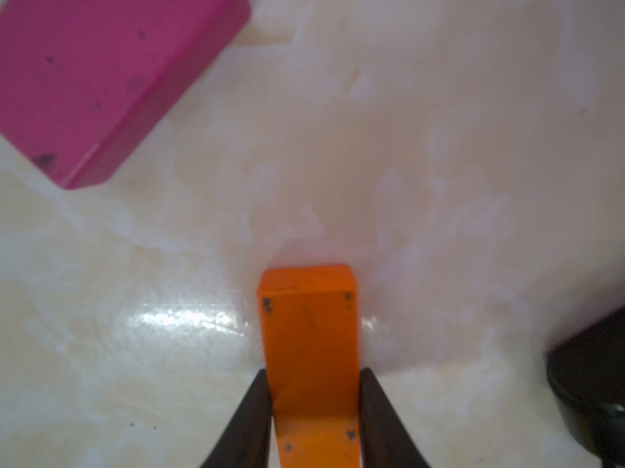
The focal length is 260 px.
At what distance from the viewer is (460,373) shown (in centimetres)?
10.2

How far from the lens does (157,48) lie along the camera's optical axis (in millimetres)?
56

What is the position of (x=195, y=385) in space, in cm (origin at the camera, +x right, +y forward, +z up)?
(-4.4, 9.9, -5.4)

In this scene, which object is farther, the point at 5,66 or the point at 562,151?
the point at 562,151

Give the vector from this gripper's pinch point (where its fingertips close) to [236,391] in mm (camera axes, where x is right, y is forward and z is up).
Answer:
(-29, 6, -6)

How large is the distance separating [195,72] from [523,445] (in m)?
0.181

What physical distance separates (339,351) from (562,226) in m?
0.082

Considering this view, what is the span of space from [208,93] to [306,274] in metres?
0.055

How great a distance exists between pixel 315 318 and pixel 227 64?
0.225ft

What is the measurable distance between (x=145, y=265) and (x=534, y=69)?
0.126 m

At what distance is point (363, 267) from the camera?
0.088 m

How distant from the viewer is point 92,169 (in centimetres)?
6.4

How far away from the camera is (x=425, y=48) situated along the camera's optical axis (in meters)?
0.070

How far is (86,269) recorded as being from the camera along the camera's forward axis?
84 millimetres

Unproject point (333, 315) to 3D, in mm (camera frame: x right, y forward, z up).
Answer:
(6, 76, -22)

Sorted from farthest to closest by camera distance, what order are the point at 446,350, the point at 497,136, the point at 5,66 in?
the point at 446,350 → the point at 497,136 → the point at 5,66

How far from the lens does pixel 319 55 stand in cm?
6.9

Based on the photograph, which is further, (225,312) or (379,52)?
(225,312)

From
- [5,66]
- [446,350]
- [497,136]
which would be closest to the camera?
[5,66]

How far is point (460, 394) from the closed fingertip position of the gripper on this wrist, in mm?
61

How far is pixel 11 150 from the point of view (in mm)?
73

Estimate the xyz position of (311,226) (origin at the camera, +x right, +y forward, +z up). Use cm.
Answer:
(0.0, 8.3, 0.2)

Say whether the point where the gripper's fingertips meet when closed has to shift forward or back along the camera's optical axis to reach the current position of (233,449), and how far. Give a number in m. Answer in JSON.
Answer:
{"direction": "back", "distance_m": 0.034}

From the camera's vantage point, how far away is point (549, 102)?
0.075m

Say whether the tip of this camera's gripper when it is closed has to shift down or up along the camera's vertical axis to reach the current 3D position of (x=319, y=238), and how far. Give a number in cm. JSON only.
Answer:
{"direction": "up", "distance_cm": 5.0}

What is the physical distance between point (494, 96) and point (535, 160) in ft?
0.076

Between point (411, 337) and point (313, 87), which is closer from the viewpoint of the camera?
point (313, 87)
